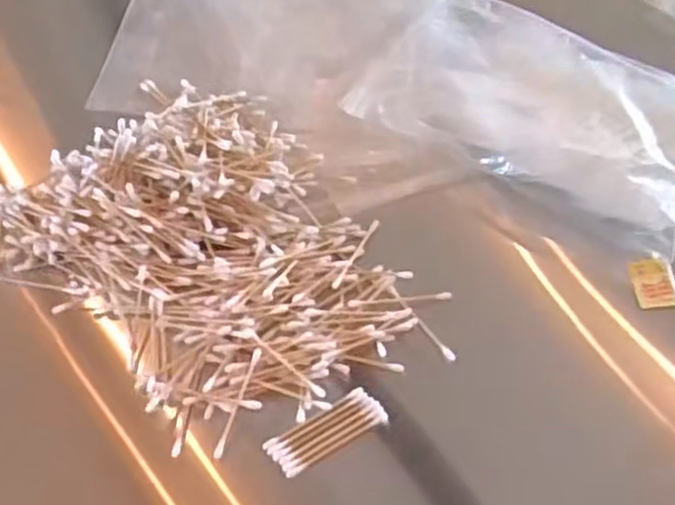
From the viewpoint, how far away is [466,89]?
1.945 ft

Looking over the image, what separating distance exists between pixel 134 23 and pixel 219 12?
3.02 inches

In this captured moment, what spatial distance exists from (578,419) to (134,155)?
1.303ft

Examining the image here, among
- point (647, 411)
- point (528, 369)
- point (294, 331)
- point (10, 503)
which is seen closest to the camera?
point (294, 331)

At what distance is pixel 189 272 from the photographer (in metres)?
0.520

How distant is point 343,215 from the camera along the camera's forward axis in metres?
0.543

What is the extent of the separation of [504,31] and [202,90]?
25.9cm

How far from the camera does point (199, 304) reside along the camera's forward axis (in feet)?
1.669

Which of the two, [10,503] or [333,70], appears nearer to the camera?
[333,70]

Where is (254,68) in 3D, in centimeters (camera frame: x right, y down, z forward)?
(-7.1, -15.8, 64.1)

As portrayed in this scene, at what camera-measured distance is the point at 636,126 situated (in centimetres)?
54.1

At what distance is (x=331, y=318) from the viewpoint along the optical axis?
0.498m

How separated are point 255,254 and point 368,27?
0.826 feet

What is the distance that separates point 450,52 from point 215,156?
22.2 centimetres

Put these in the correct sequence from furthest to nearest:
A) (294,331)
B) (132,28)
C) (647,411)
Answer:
1. (132,28)
2. (647,411)
3. (294,331)

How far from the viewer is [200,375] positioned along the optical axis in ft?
1.588

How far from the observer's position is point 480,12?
25.00 inches

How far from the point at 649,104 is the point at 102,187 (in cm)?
40.8

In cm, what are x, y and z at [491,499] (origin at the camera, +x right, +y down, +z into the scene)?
(13.2, 21.1, 62.4)

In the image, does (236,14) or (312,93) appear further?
(236,14)

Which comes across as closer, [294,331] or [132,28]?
[294,331]

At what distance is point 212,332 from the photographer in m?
0.490

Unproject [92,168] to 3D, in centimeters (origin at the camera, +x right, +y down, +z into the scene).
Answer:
(-17.3, -6.0, 53.0)
